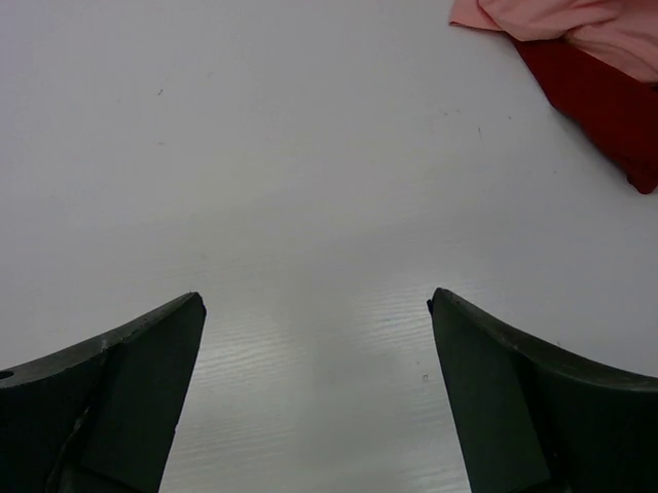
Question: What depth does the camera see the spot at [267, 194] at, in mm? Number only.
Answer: 308

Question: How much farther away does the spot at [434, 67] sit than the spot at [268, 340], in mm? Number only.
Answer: 63

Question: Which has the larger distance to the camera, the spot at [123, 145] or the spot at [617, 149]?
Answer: spot at [123, 145]

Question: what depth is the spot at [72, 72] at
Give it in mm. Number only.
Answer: 358

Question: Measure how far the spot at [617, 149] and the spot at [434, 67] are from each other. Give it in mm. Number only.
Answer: 152

